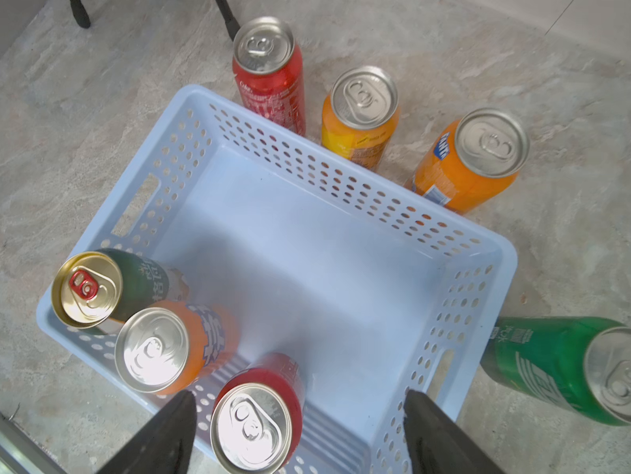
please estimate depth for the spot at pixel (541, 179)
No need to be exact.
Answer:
13 in
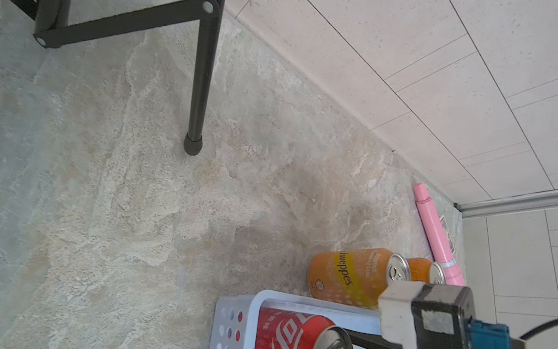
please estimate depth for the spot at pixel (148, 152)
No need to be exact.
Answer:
11 in
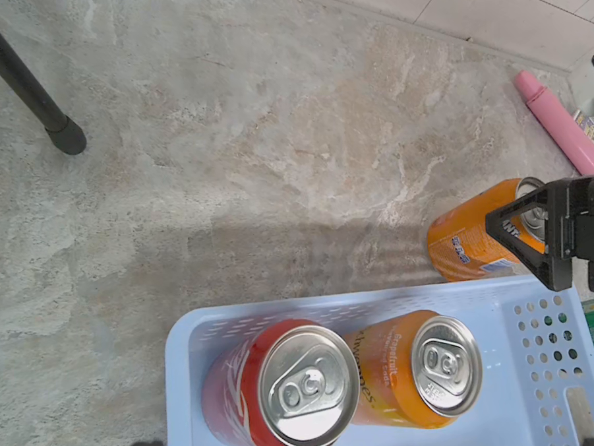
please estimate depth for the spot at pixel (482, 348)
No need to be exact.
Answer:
16 in
